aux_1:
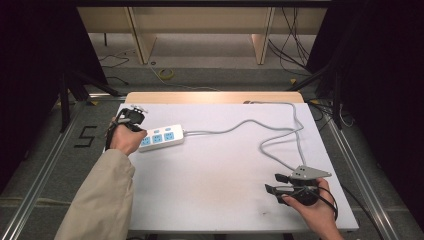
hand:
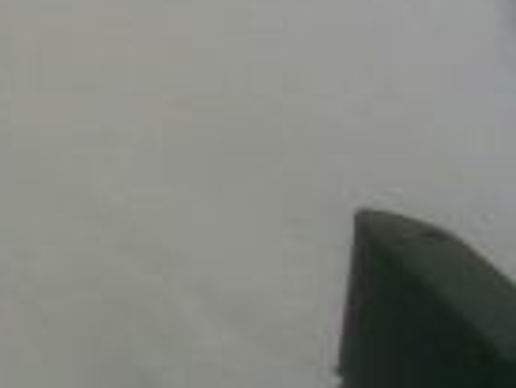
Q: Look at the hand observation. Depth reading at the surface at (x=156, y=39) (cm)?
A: 21.3 cm
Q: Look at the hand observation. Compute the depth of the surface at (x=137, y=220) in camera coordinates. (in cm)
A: 18.0 cm
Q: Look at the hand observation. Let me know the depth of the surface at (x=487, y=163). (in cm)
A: 19.9 cm
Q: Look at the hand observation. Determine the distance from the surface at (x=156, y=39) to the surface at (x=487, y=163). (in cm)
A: 8.5 cm
